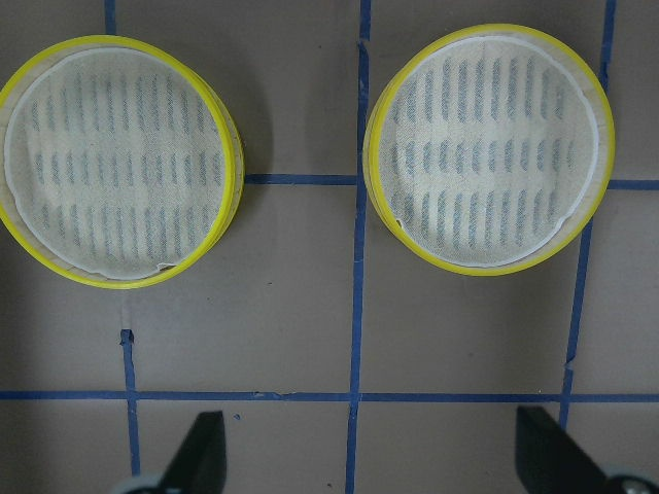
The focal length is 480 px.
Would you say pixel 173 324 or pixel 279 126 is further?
pixel 173 324

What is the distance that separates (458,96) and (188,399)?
414mm

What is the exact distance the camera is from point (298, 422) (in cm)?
52.1

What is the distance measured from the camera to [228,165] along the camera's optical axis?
40.5cm

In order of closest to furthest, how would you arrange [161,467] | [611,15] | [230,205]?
[230,205] < [611,15] < [161,467]

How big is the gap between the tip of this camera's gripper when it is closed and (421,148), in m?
0.33

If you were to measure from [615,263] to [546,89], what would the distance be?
199mm

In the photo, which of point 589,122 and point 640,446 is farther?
point 640,446

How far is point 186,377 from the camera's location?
51.1cm

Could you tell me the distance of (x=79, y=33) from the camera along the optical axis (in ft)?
1.48

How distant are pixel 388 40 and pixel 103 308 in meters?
0.39

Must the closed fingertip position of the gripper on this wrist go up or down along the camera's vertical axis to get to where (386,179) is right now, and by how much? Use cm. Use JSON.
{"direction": "up", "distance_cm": 12.3}

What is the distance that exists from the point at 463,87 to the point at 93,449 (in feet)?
1.76

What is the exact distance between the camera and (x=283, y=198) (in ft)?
1.57

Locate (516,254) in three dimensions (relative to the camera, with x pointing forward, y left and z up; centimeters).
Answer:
(46.2, -17.9, -0.6)

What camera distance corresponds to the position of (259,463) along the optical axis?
0.53 m

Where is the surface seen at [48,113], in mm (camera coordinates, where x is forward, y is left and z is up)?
(417, 247, 118)

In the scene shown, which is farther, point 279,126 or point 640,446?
point 640,446

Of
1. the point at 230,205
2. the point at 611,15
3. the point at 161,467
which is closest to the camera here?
the point at 230,205

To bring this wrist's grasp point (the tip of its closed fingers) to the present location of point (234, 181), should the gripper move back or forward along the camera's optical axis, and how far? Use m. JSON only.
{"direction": "forward", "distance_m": 0.255}

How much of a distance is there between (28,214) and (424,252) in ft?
1.18

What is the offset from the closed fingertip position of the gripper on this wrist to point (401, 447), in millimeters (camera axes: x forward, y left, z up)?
(368, -65, -162)

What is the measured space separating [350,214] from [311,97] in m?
0.12

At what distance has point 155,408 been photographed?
51.6 cm

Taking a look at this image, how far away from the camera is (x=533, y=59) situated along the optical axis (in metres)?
0.43

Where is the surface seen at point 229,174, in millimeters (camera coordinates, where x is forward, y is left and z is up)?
(407, 86, 63)

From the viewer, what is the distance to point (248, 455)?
0.53m
